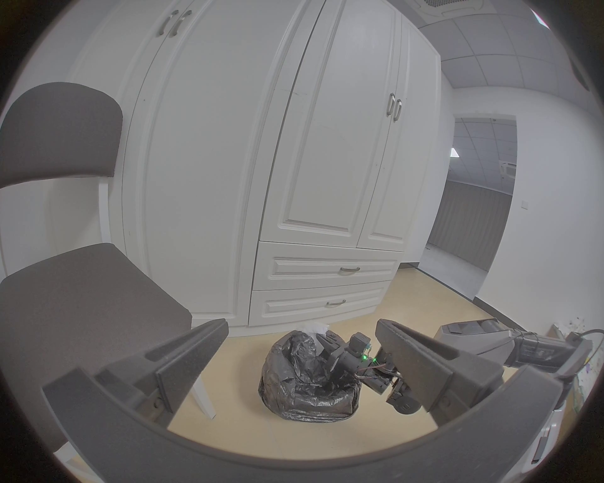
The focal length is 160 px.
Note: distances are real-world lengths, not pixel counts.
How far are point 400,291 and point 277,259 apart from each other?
4.431 feet

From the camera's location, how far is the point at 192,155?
32.3 centimetres

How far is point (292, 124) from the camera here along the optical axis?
387mm

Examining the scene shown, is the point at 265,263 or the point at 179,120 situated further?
the point at 265,263

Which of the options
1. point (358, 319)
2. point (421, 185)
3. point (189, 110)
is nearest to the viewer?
point (189, 110)

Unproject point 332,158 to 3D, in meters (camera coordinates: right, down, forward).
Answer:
(0.097, -0.263, 0.472)

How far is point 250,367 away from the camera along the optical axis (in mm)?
489

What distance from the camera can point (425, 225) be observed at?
1864mm

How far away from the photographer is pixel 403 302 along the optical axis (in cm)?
116.8

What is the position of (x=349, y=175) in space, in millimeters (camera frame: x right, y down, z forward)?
(163, -224, 519)

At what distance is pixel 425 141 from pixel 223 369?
4.299 ft

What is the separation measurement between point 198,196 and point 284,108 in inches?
12.81

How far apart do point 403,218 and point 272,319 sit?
765mm

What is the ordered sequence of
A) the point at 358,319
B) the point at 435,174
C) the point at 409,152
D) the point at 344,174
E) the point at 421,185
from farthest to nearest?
the point at 435,174 > the point at 358,319 > the point at 421,185 > the point at 409,152 > the point at 344,174

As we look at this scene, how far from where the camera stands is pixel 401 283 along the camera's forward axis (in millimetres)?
1519

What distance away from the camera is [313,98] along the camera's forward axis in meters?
0.38

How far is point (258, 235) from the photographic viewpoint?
0.47 metres

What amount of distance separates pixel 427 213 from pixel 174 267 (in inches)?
96.81

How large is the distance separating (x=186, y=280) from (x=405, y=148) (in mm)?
970

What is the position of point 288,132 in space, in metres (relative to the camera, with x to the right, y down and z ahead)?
(-0.037, -0.297, 0.392)

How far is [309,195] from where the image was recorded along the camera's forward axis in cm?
49.0

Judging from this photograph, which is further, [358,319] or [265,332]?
[358,319]

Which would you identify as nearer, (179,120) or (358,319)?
(179,120)
